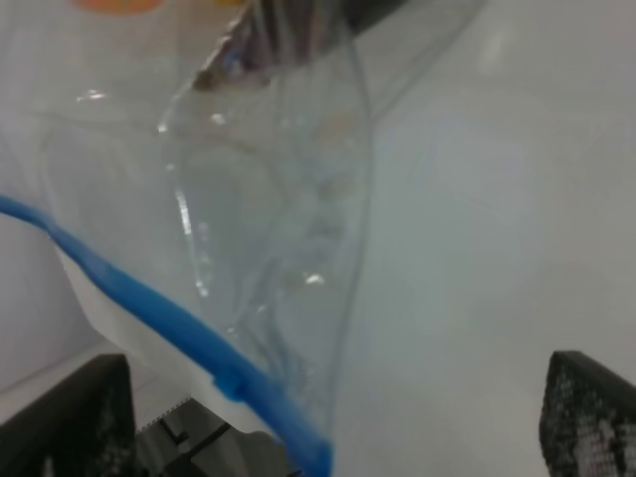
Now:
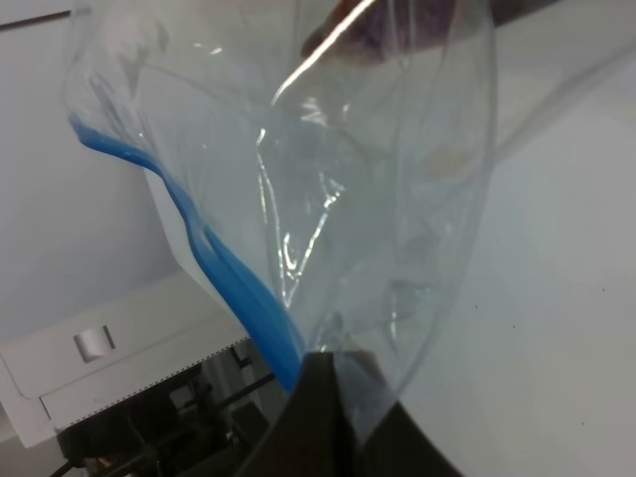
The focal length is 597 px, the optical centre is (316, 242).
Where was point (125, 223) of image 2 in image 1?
[37, 296]
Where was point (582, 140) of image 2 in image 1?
[418, 119]
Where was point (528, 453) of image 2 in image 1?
[432, 420]
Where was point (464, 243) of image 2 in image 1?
[345, 232]
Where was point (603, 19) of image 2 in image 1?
[414, 14]
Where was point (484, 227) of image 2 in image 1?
[359, 213]
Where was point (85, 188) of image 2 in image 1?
out of view
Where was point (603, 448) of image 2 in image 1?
[488, 394]
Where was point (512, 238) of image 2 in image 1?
[382, 219]
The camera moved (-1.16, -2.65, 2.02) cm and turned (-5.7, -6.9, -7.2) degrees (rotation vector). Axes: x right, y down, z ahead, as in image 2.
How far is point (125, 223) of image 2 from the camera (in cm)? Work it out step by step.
Match in image 1: (37, 296)
Lens distortion: small
Without the rotation = (37, 296) rotated by (5.7, 6.9, 7.2) degrees = (120, 206)
Shift in y = 206 - 223 = -17 px
Pixels from centre = 206 - 242 = -36 px
Depth = (focal length × move down - pixels from centre × move ahead) / shift = (597 × (-2.65) - (-36) × 2.02) / (-17) = (-1582.05 - (-72.72)) / (-17) = -1509.33 / (-17) = 88.8 cm
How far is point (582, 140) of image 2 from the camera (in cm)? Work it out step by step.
Match in image 1: (418, 119)
Lens distortion: small
Without the rotation = (418, 119) rotated by (5.7, 6.9, 7.2) degrees = (517, 70)
Shift in y = 70 - 140 = -70 px
Pixels from centre = 70 - 242 = -172 px
Depth = (focal length × move down - pixels from centre × move ahead) / shift = (597 × (-2.65) - (-172) × 2.02) / (-70) = (-1582.05 - (-347.44)) / (-70) = -1234.61 / (-70) = 17.6 cm
